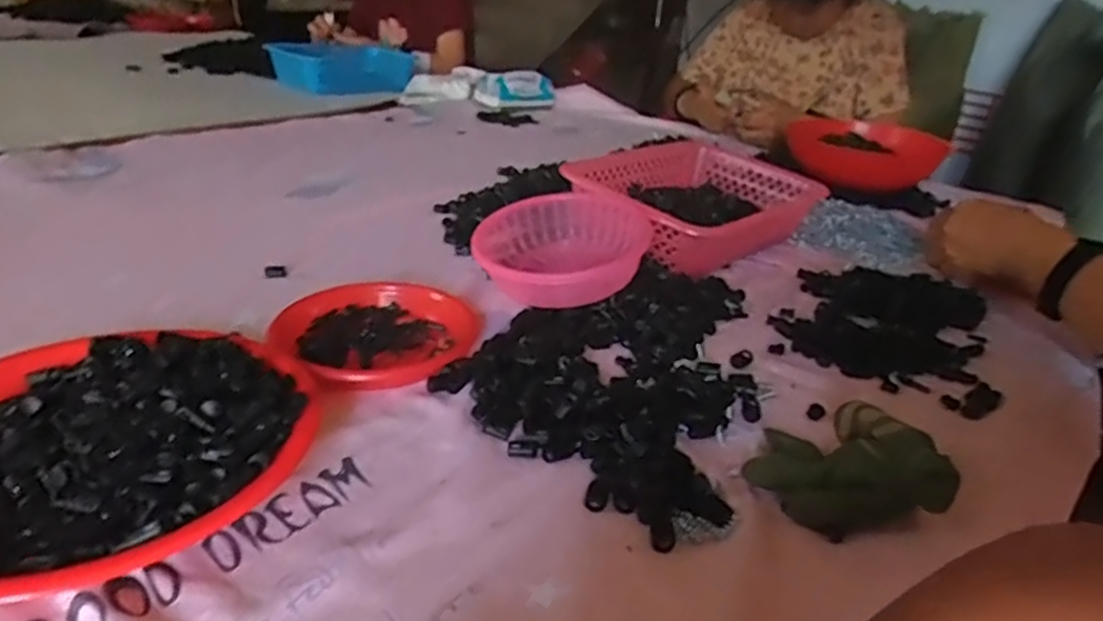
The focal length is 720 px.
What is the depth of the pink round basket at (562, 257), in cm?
72.4
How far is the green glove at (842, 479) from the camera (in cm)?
47.3
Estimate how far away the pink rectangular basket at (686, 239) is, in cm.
90.4
